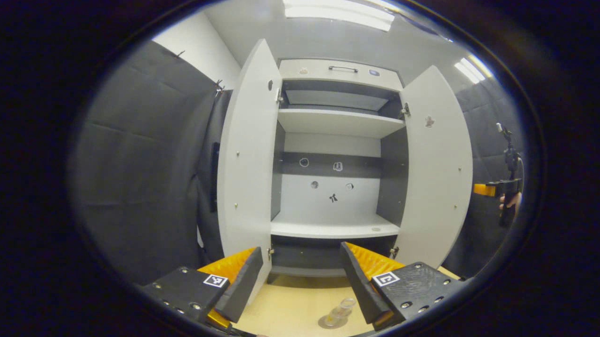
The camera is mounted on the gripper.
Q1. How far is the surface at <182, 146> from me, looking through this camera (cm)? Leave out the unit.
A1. 76.0

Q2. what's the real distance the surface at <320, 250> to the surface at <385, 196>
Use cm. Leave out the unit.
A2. 43.0

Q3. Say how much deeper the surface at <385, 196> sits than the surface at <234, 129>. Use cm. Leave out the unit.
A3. 39.0

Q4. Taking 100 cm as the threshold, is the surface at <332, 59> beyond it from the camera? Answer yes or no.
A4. no

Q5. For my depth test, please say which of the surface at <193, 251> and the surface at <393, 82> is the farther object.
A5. surface at <193, 251>

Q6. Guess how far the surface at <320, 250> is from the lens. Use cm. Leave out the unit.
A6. 64.3

